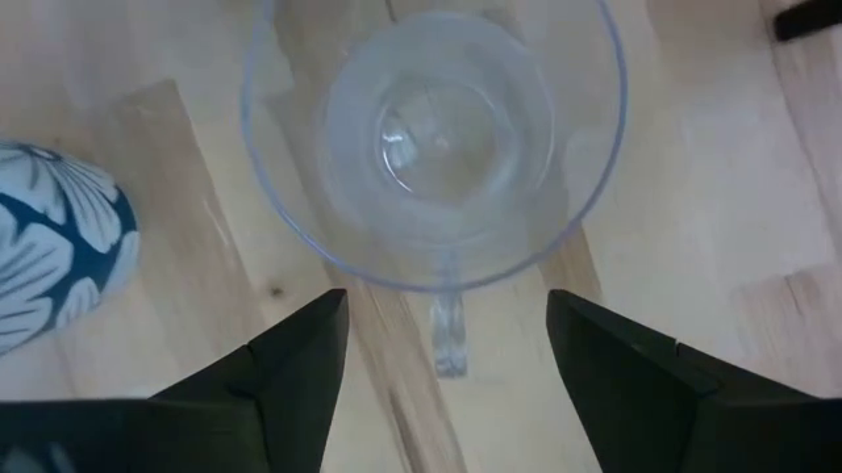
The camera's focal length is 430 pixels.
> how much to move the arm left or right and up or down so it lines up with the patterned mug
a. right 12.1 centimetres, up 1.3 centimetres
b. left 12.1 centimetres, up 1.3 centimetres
b.
